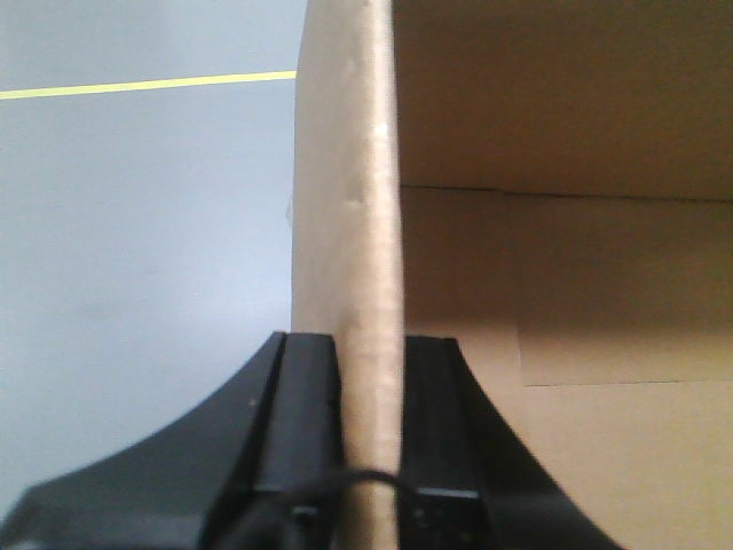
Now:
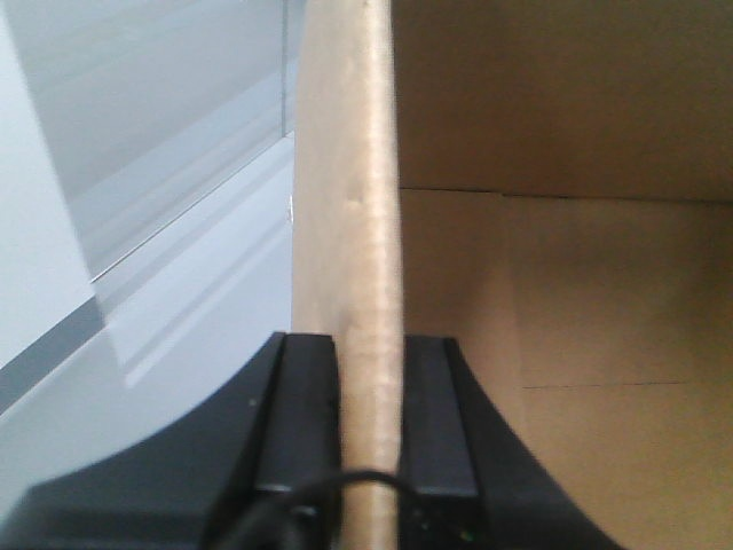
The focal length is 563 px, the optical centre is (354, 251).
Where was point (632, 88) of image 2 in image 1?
[623, 93]
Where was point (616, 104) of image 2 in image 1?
[608, 108]
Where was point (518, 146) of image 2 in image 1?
[512, 148]
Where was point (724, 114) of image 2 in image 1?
[715, 117]
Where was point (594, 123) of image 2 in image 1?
[587, 126]
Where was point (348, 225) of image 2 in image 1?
moved
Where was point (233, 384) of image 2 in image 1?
on the gripper
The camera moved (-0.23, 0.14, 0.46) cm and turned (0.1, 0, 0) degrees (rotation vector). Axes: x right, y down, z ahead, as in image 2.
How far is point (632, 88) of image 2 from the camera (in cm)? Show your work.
In image 1: (623, 93)
Lens distortion: small
Without the rotation = (623, 93) rotated by (-0.1, 0, 0) degrees = (623, 94)
Parallax in x = 623 - 632 = -9 px, too small to triangulate
Estimated depth ≈ 26.6 cm
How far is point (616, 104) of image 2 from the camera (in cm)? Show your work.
In image 1: (608, 108)
Lens distortion: small
Without the rotation = (608, 108) rotated by (-0.1, 0, 0) degrees = (608, 109)
Parallax in x = 608 - 616 = -8 px, too small to triangulate
Estimated depth ≈ 27.9 cm
